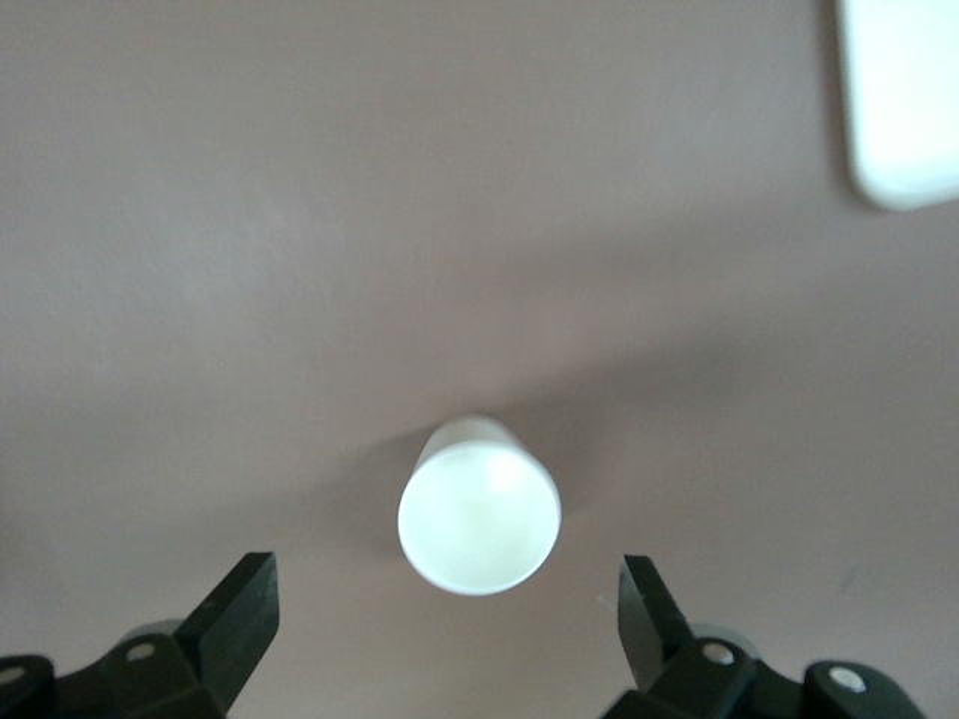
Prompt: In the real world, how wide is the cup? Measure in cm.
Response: 7.6 cm

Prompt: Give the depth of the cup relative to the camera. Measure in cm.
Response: 27.1 cm

